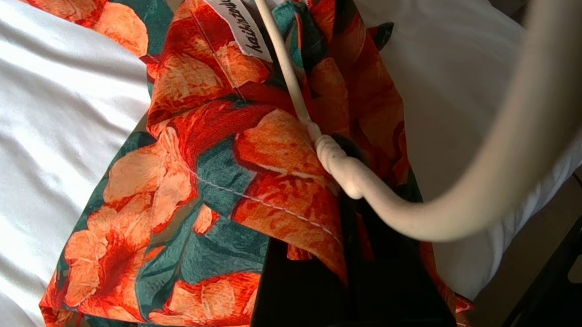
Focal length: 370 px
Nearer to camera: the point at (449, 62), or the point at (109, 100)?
point at (109, 100)
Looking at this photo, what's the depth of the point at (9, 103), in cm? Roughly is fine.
31
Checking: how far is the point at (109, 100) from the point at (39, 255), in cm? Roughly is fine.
14
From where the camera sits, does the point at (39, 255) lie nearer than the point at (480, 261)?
yep
